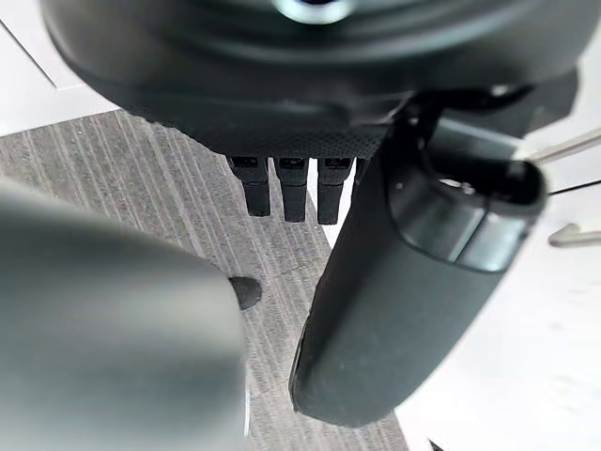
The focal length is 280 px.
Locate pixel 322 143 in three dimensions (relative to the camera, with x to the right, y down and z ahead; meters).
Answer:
(0.002, -0.023, 0.068)

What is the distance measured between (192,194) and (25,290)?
2.000 ft

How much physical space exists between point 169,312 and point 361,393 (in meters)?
0.06

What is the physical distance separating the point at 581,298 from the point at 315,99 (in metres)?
0.29

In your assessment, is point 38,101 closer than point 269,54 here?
No

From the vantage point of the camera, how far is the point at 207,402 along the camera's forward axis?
0.201ft

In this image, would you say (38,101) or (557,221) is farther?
(38,101)

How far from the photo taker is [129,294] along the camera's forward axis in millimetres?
62

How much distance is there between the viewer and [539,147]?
216mm

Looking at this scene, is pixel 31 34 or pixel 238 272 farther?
pixel 238 272

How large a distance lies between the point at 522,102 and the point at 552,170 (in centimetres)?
22.5

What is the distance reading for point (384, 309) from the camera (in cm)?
5.6

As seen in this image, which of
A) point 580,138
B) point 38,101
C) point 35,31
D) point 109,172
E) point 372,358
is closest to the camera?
point 372,358

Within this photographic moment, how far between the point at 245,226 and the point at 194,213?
10.9cm

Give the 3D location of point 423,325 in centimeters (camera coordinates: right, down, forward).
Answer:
(2.2, 1.7, 5.6)

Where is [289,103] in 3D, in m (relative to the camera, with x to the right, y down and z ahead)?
(-0.005, -0.024, 0.050)

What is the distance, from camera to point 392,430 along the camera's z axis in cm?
66.5

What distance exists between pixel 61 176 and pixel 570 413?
0.84 metres

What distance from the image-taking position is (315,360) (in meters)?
0.07

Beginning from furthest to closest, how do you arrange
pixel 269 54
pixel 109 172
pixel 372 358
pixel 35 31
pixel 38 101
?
1. pixel 109 172
2. pixel 38 101
3. pixel 35 31
4. pixel 372 358
5. pixel 269 54

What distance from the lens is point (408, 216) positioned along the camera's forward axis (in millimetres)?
47

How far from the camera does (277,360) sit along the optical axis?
617 mm

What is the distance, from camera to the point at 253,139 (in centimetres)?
6.7
